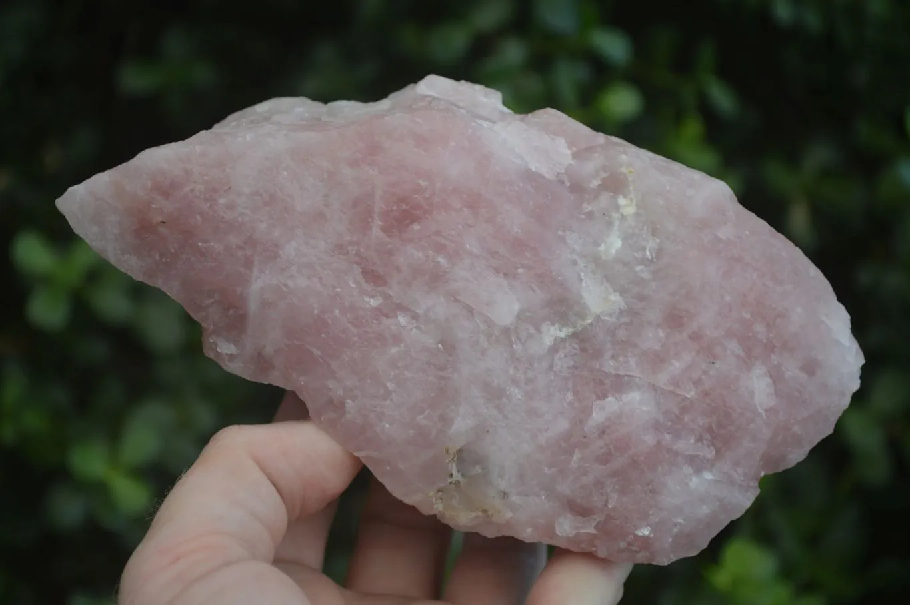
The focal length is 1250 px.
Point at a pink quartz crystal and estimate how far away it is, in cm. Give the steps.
Position in the image: (495, 311)
Edge pixels: (102, 174), (834, 420)
Apparent size = √((834 - 102)² + (420 - 174)²) = 772 px
Physical size ≈ 16.5 cm
Depth = focal length × physical size / apparent size = 1250 × 16.5 / 772 = 26.7 cm
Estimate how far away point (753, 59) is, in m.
0.383
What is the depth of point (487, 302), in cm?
26.0
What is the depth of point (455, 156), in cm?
26.5
